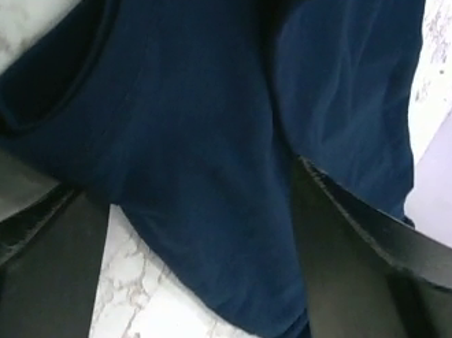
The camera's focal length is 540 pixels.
Depth-wise, along the approach, the navy cloth located at (247, 41) lies in front of the fingers by 3.9 centimeters.
To grasp the navy cloth located at (247, 41), the jaws have to slide right.
